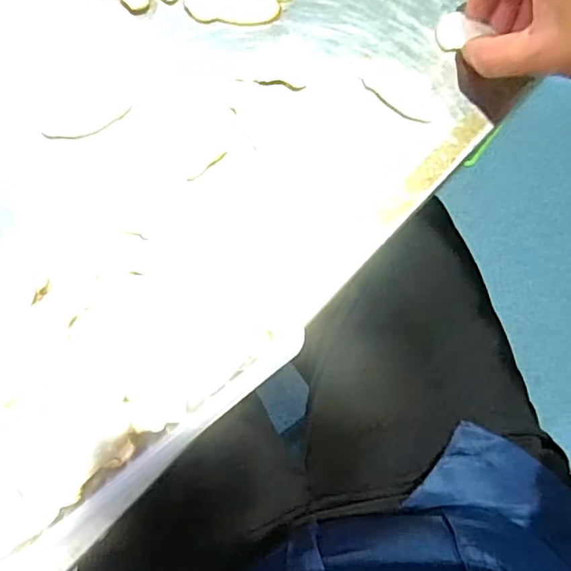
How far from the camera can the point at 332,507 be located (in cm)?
42.2

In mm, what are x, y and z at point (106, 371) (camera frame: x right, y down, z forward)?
(-97, 47, 280)

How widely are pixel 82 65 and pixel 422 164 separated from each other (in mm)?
222

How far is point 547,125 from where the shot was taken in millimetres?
1095

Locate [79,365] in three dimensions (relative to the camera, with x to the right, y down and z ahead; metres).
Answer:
(-0.111, 0.043, 0.277)

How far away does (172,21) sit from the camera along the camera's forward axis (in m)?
0.34

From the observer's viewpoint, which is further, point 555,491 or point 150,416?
point 555,491

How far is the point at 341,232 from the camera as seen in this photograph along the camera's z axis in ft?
1.09

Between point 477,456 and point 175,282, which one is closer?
point 175,282

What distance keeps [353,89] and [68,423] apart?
0.863 ft

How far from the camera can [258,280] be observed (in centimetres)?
31.2

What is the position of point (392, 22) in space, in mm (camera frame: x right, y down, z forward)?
(70, -173, 356)

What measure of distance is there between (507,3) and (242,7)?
6.64 inches

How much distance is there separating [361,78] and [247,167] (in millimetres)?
96

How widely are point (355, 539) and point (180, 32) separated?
1.110ft

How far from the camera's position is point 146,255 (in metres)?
0.30

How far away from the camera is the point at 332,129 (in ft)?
1.12

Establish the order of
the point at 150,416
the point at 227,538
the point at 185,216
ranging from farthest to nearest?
the point at 227,538 > the point at 185,216 > the point at 150,416

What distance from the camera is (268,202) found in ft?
1.07

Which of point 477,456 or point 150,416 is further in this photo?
point 477,456

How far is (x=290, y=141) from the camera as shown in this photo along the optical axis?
33.6 cm

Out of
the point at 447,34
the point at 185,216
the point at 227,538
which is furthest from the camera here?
the point at 227,538

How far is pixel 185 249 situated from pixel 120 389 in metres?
0.09
